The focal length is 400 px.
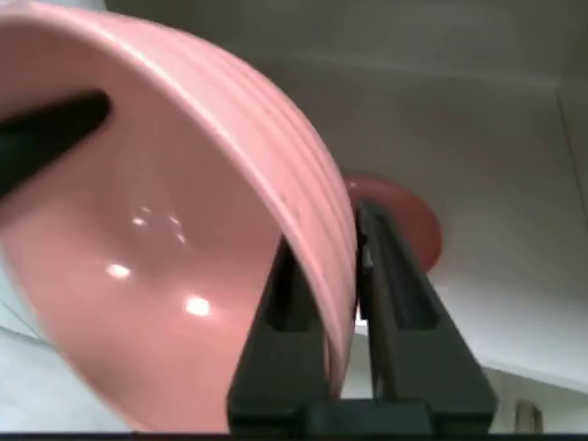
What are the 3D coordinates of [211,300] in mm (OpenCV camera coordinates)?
(-34, 33, 165)

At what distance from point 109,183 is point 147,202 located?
16 millimetres

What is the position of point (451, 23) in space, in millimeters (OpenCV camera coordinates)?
(228, -284, 565)

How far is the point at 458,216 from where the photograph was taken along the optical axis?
0.422 metres

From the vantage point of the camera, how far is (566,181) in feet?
1.432

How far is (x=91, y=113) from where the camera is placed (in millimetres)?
140

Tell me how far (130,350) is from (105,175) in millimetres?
71

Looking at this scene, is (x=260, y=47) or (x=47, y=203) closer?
(x=47, y=203)

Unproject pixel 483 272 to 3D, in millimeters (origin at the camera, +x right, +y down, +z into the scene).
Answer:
(183, 51, 376)

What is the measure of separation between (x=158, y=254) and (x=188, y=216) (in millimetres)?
24

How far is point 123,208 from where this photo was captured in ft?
0.550

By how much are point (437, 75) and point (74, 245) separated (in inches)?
22.66

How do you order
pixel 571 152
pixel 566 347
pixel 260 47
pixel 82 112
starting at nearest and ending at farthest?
pixel 82 112 → pixel 566 347 → pixel 571 152 → pixel 260 47

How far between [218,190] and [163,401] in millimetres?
83

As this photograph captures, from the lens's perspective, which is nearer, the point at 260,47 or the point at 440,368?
the point at 440,368

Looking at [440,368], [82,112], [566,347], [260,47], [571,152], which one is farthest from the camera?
[260,47]

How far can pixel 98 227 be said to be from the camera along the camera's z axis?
16.7 cm

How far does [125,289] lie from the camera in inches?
6.78

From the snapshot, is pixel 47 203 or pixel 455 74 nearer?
pixel 47 203

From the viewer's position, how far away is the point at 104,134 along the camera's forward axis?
5.93 inches

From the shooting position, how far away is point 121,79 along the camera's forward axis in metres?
0.132

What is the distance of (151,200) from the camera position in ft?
0.546

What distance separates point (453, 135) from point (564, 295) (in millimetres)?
242
